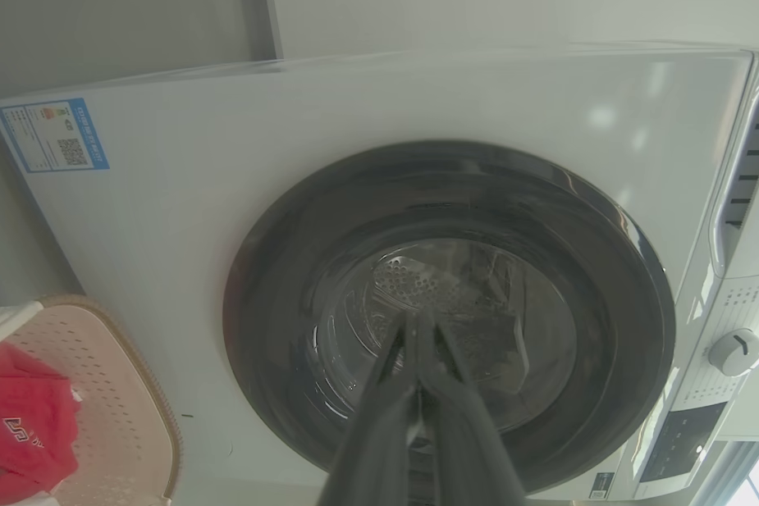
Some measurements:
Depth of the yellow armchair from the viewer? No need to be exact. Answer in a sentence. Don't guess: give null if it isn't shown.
null

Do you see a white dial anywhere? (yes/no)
yes

